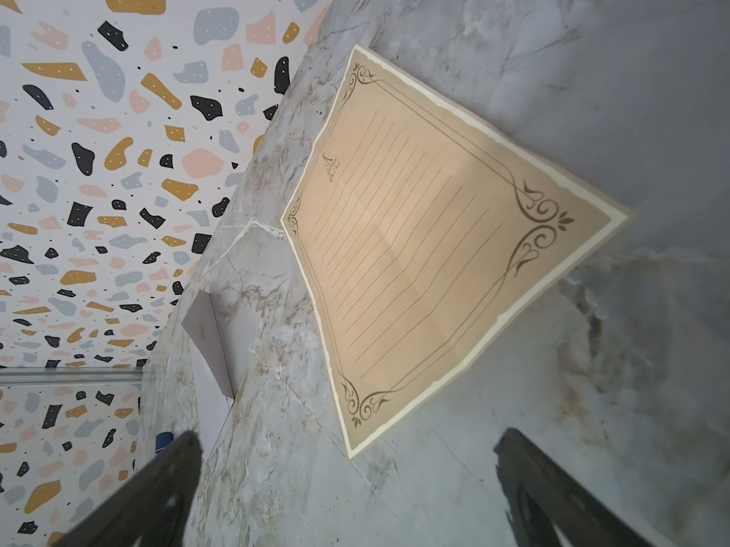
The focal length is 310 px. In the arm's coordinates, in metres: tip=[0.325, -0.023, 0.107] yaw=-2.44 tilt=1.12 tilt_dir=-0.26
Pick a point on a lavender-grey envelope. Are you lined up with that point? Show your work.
Lavender-grey envelope: at (208, 331)
Going straight down, the gripper lands at: (491, 425)
Error right in the picture ≈ -0.395 m
Error up in the picture ≈ 0.096 m
Picture right, in the arm's axes = (cos(yaw), sin(yaw)) = (cos(-2.44), sin(-2.44)) = (-0.764, -0.645)
Picture up, in the arm's axes = (-sin(yaw), cos(yaw)) = (0.645, -0.764)
Move = error right * picture right + error up * picture up = -0.395 * (-0.764, -0.645) + 0.096 * (0.645, -0.764) = (0.364, 0.181) m
Target = tip + move = (0.325, -0.023) + (0.364, 0.181) = (0.689, 0.158) m
Distance to move = sqrt(0.364^2 + 0.181^2) = 0.407 m
Lined up (within 0.02 m)? 0.407 >= 0.02, so no
